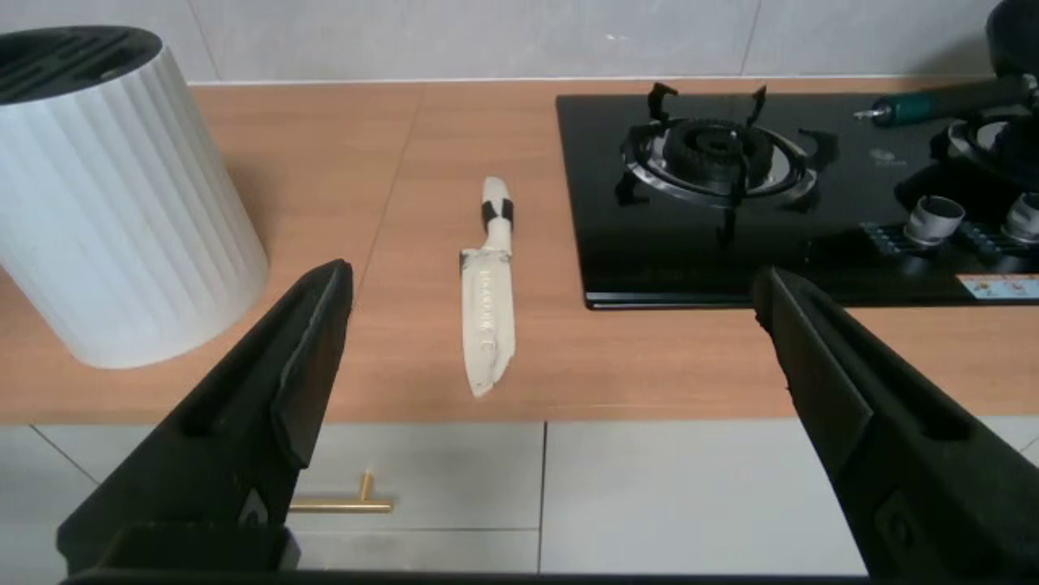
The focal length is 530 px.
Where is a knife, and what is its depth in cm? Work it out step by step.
Pixel: (489, 293)
Opposite edges: (462, 287), (512, 286)
Size in pixels = √((512 - 462)² + (287 - 286)²) = 50 px
Physical size ≈ 4.2 cm
Depth = focal length × physical size / size in pixels = 530 × 4.2 / 50 = 44.5 cm
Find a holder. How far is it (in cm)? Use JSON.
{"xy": [112, 194], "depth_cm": 32.5}
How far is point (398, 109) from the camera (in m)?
0.690
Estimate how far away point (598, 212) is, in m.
0.533
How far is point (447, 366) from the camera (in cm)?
40.2
